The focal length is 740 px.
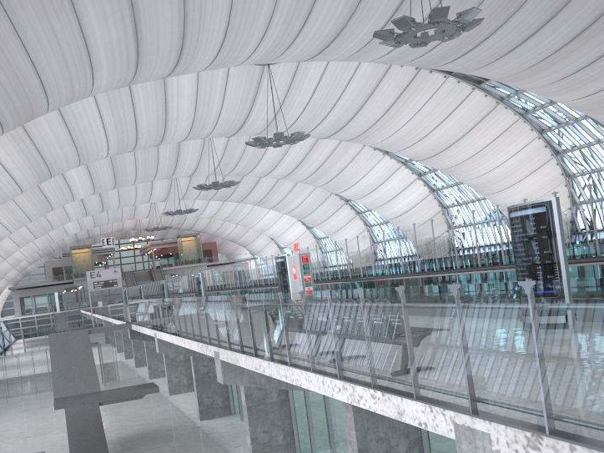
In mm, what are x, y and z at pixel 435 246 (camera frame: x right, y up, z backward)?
(3362, -513, -18804)

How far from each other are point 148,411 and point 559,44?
2798cm

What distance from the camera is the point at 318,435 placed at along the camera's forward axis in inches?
916

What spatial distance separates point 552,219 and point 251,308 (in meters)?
4.87

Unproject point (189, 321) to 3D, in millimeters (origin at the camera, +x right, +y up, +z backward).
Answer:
(-2744, -2327, -17940)

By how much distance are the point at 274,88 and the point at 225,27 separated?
1704cm

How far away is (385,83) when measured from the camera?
164 feet

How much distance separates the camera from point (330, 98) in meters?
50.6

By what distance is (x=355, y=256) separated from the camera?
23746 millimetres

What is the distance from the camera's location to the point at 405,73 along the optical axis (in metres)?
49.6

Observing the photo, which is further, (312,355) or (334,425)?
(334,425)

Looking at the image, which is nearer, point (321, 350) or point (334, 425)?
point (321, 350)

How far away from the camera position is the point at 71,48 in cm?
2850

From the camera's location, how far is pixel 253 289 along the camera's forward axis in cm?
3035

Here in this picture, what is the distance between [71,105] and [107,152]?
23.1 feet

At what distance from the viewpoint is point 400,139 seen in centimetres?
5637

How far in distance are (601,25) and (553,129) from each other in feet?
57.4

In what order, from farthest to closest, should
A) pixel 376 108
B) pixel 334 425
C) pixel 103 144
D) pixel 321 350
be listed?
1. pixel 376 108
2. pixel 103 144
3. pixel 334 425
4. pixel 321 350

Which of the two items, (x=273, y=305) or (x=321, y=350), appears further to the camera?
(x=273, y=305)

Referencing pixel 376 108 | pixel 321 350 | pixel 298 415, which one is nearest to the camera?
pixel 321 350

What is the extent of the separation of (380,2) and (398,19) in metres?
7.59

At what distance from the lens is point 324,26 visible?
33750 millimetres

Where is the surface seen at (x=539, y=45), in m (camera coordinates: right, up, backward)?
(11.75, 8.94, -37.44)
